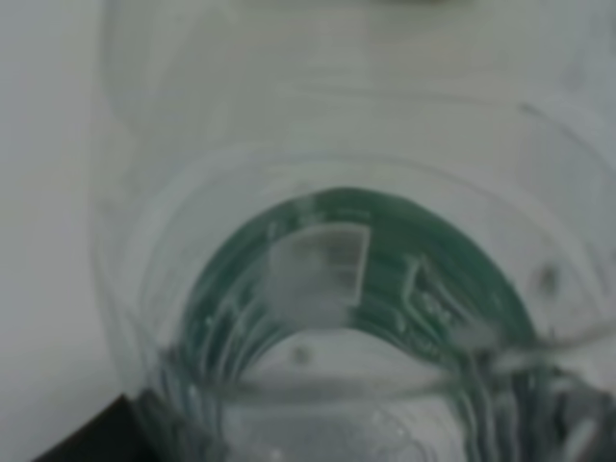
### Given point (x=23, y=221) and point (x=73, y=31), return the one farther from the camera.
point (x=73, y=31)

### So how far away from us is point (x=60, y=50) in this picture? Answer in cm. Digits only.
25.6

### Guess how far point (x=40, y=160) is from the lens. Answer in cm. Digits only.
20.4

### Of point (x=58, y=377) and point (x=44, y=191), which one is farther from the camera?
point (x=44, y=191)

### please estimate depth for point (x=72, y=289)
Answer in cm. Digits only.
16.5

### What's the length of the vector from point (x=58, y=377) to point (x=44, y=191)? Answer in cm. Digits only.
7.2

